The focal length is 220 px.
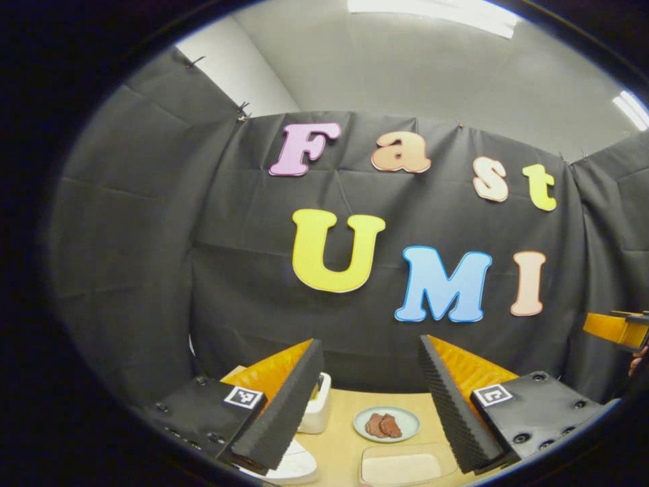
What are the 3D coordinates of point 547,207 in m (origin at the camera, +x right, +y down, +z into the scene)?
(0.792, -0.158, 0.456)

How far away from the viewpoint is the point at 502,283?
0.506m

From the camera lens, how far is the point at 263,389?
7.8 cm

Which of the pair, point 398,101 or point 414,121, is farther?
point 398,101

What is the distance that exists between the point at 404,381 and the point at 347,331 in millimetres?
306

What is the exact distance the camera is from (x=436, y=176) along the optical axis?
0.635m

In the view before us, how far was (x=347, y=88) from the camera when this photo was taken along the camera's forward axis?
155.3 centimetres

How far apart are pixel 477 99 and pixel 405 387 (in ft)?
7.884

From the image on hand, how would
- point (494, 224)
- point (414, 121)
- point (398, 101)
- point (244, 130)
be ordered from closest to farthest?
1. point (494, 224)
2. point (414, 121)
3. point (244, 130)
4. point (398, 101)

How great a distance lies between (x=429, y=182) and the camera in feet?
2.097

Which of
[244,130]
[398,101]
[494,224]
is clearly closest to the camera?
[494,224]

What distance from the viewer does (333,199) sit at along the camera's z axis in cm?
71.7

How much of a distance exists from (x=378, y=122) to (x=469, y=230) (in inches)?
23.69

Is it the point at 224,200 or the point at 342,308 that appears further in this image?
the point at 224,200

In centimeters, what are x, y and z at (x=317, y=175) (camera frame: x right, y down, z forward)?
(-3.3, -27.5, 74.3)

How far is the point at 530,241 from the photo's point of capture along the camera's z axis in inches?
19.12

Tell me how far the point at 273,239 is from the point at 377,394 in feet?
2.423

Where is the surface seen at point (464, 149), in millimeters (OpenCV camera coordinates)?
(503, -411, 615)

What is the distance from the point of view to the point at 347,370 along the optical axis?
24.53 inches

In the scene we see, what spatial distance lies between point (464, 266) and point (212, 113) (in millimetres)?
1221

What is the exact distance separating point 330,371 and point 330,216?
610 millimetres

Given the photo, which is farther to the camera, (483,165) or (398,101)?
(398,101)

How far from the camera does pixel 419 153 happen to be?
2.202ft
